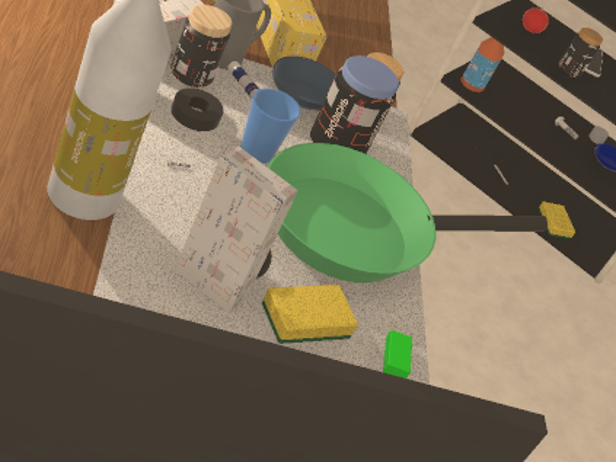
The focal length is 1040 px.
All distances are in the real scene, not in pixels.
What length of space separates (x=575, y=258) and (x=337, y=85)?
5.174ft

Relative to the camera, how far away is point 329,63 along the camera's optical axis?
1.677 meters

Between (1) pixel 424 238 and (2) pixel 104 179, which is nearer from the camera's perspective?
(2) pixel 104 179

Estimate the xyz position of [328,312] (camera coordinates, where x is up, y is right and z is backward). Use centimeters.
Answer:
(-9.5, 2.4, -122.0)

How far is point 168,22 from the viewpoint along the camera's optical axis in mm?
1456

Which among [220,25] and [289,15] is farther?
[289,15]

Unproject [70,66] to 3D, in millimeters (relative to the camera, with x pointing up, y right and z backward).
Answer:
(228, -329, -1426)

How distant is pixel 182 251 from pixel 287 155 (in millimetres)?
257

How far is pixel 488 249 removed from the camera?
2.722 metres

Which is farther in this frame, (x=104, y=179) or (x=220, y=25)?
(x=220, y=25)

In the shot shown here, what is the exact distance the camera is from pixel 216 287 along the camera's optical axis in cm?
119.3

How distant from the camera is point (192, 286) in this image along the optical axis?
47.66 inches

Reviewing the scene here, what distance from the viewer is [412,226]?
140.9 centimetres

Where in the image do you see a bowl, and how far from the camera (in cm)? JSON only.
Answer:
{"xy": [303, 80], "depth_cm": 159.7}

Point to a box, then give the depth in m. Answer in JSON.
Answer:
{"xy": [235, 228], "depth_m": 1.138}

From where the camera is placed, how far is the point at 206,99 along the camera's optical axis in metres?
1.447

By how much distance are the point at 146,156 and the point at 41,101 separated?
0.157 metres

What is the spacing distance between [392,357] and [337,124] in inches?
14.80

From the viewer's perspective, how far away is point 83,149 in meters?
1.156
